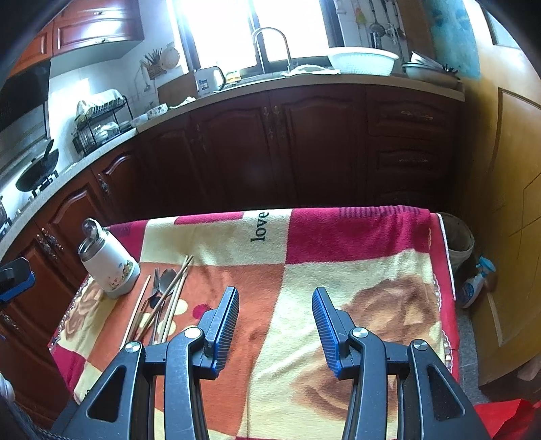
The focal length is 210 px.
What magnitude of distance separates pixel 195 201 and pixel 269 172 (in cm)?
54.0

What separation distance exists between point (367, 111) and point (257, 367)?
3.074 feet

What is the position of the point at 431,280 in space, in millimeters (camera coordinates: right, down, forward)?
(230, 57, 233)

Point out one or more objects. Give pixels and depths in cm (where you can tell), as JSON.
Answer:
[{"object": "spray bottle", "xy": [476, 281]}, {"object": "canister", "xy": [108, 267], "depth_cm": 31.5}, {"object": "bucket", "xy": [458, 237]}]

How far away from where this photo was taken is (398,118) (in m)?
0.661

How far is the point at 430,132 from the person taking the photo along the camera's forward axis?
64.5 cm

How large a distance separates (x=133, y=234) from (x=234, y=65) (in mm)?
1447

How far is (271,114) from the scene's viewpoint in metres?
0.805

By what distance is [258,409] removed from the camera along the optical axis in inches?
7.23

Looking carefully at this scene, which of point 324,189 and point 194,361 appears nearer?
point 194,361

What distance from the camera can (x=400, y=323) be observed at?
219 mm

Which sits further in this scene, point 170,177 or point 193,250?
point 170,177

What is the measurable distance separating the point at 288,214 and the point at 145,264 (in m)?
0.331

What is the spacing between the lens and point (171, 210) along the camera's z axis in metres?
1.345

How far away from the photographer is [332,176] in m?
0.956

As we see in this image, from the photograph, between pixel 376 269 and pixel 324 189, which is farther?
pixel 324 189

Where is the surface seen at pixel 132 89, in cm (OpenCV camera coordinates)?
(-125.6, -135.2, 117.9)

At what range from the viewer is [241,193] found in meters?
1.149
